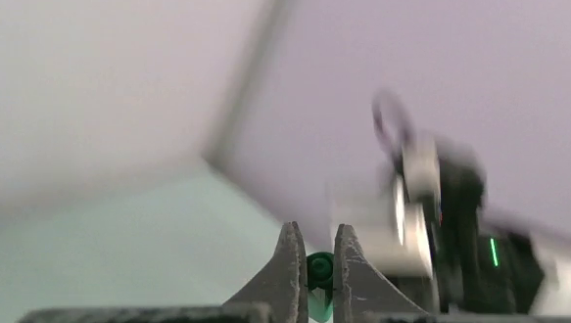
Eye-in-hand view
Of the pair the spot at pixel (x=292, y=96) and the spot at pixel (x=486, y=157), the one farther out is the spot at pixel (x=292, y=96).
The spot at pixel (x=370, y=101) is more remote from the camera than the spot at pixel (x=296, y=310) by 71.1 cm.
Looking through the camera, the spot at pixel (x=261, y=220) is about 88.9 cm away.
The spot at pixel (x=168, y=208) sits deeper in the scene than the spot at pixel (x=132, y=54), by 16.0 cm.
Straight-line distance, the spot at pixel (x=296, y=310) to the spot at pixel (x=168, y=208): 75.6 cm.
